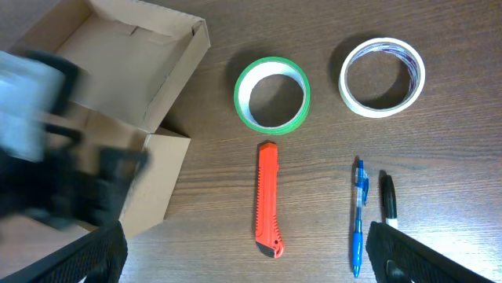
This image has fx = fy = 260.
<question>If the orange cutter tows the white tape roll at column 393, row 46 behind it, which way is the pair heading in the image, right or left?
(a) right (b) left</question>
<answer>b</answer>
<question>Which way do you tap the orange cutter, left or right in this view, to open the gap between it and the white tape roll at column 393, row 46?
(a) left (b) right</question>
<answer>a</answer>
